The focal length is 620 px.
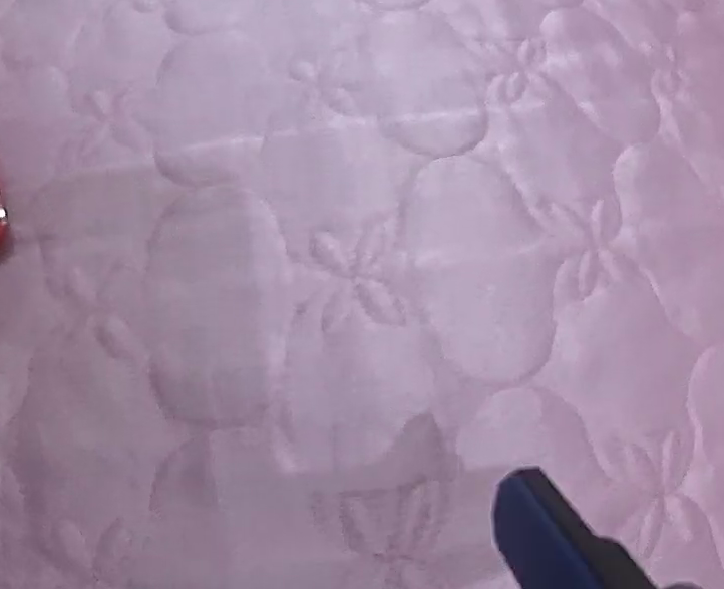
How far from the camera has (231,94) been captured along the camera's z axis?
0.652 feet

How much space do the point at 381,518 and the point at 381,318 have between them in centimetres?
5.3

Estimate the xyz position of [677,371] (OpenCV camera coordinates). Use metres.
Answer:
(0.094, 0.022, 0.163)

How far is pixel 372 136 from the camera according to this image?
19.3cm

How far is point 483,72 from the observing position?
0.685ft

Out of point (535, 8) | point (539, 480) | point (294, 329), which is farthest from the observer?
point (535, 8)

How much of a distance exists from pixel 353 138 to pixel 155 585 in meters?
0.14

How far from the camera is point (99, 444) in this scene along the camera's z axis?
14.5cm

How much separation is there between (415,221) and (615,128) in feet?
0.29

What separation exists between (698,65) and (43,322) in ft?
0.88

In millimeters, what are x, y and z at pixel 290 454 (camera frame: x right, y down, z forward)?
(-17, 40, 148)

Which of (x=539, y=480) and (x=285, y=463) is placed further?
(x=285, y=463)

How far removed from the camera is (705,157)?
0.20 metres

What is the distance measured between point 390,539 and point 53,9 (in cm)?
24.3

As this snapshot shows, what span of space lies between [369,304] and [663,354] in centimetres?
8.9

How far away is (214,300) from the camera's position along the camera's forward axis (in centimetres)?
16.5

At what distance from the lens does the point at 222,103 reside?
7.74 inches

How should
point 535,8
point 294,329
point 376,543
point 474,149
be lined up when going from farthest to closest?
point 535,8 → point 474,149 → point 294,329 → point 376,543

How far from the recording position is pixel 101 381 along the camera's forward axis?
5.99 inches

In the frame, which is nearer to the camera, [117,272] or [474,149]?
[117,272]

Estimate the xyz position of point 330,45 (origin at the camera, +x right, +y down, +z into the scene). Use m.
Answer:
(-0.009, -0.090, 0.211)

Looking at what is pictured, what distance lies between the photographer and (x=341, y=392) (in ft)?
0.51

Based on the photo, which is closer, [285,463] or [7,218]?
[285,463]
